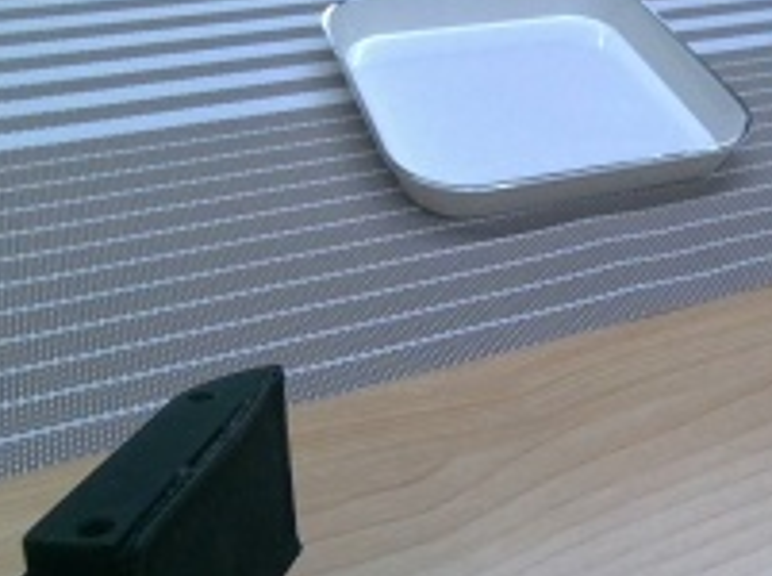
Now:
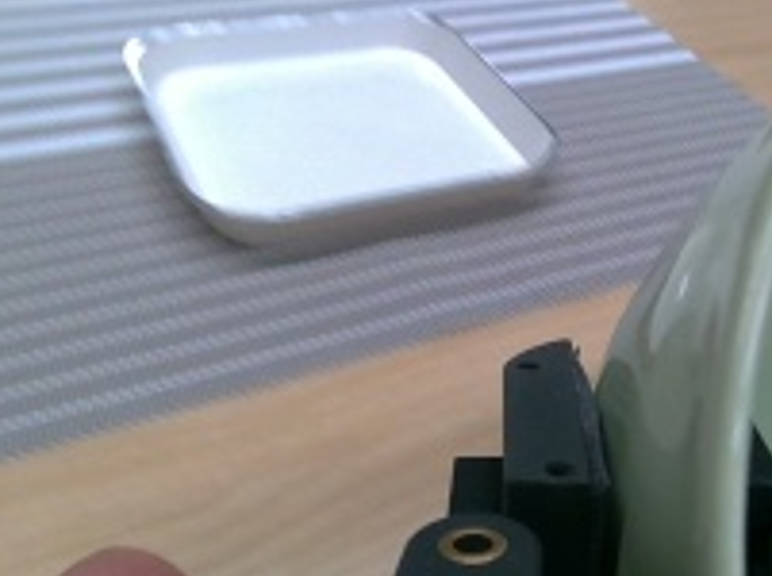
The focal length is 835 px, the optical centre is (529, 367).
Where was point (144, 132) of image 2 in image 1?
[338, 96]
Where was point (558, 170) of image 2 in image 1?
[749, 147]
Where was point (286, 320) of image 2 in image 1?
[486, 294]
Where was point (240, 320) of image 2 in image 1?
[441, 292]
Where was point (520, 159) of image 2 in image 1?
[707, 134]
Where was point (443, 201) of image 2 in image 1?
[637, 177]
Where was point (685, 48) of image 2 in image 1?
out of view
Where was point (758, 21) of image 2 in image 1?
out of view
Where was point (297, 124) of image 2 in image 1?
[483, 92]
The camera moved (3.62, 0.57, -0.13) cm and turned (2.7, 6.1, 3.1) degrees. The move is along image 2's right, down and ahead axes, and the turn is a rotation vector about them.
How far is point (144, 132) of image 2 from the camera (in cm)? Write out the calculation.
Same point in image 1: (338, 96)
Lens distortion: small
Without the rotation = (338, 96) rotated by (-2.7, -6.1, -3.1) degrees = (231, 144)
Shift in x = 231 - 144 = 87 px
Pixels from centre = 231 - 529 = -298 px
Depth = (focal length * move right - pixels from centre * move ahead) / shift = (835 * 3.62 - (-298) * (-0.13)) / 87 = (3022.7 - 38.74) / 87 = 2983.96 / 87 = 34.3 cm
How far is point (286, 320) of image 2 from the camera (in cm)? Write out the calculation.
Same point in image 1: (486, 294)
Lens distortion: small
Without the rotation = (486, 294) rotated by (-2.7, -6.1, -3.1) degrees = (393, 338)
Shift in x = 393 - 286 = 107 px
Pixels from centre = 393 - 529 = -136 px
Depth = (focal length * move right - pixels from centre * move ahead) / shift = (835 * 3.62 - (-136) * (-0.13)) / 107 = (3022.7 - 17.68) / 107 = 3005.02 / 107 = 28.1 cm
